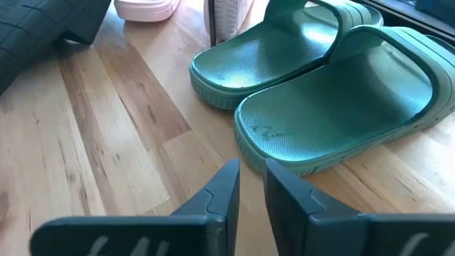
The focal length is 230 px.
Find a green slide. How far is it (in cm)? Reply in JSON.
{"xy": [378, 94], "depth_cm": 21.0}
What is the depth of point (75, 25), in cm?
26.1
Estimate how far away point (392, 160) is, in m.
0.197
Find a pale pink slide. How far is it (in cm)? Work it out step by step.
Location: (153, 14)
Opposite edges: (116, 11), (173, 11)
Size in the image = 173 − 116 = 57 px
Physical size ≈ 7.6 cm
Distance = focal length × physical size ÷ size in the image = 230 × 7.6 ÷ 57 = 30.7 cm
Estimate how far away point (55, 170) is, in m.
0.186
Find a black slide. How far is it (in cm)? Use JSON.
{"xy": [38, 21], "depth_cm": 22.8}
